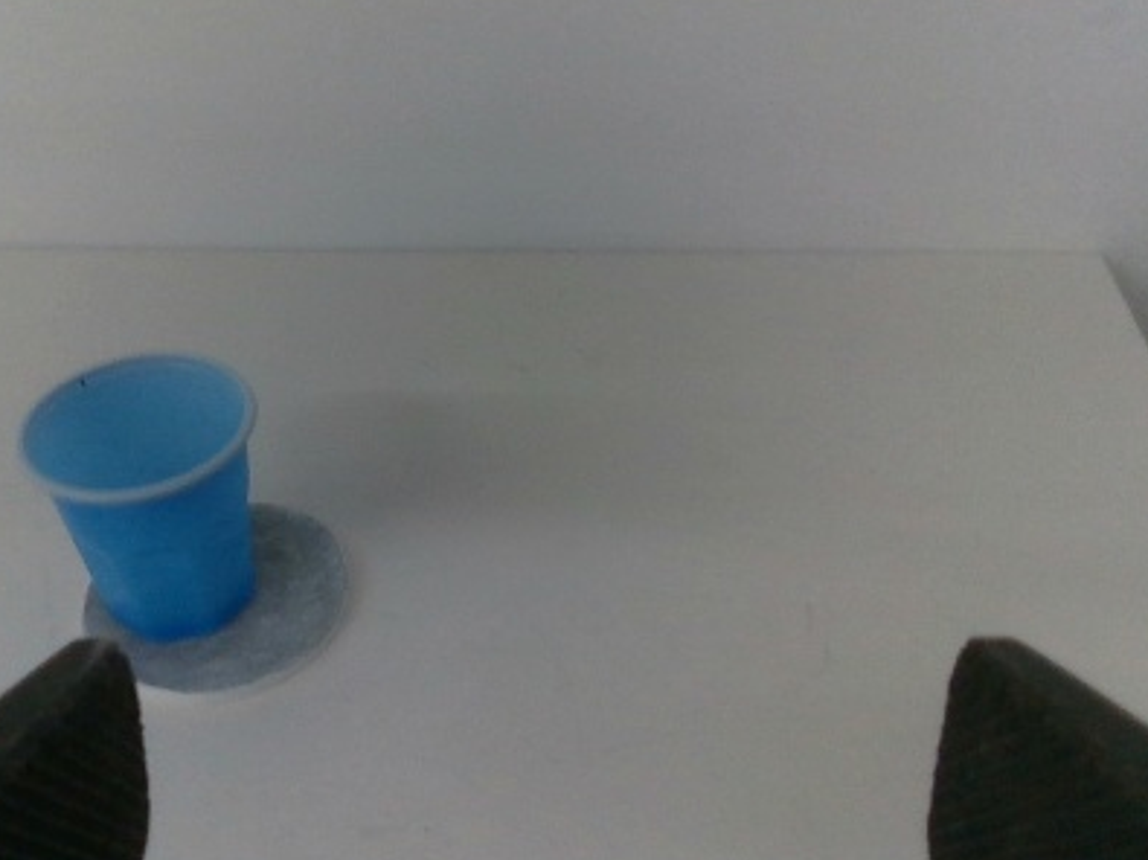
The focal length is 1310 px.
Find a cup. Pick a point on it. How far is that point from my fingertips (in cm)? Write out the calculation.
Where the fingertips would meet: at (544, 739), depth ≈ 11.9 cm
Cup: at (138, 431), depth ≈ 42.0 cm
Forward = object depth − fingertip depth = 42.0 − 11.9 = 30.1 cm
Right of the fingertips ≈ -11.3 cm
Down from the fingertips ≈ -1.8 cm
Distance = √(forward² + right² + down²) = √(30.1² + (-11.3)² + (-1.8)²) = 32.2 cm
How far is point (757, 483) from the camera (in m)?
0.50
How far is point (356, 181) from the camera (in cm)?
62.5
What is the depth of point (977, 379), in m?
0.55
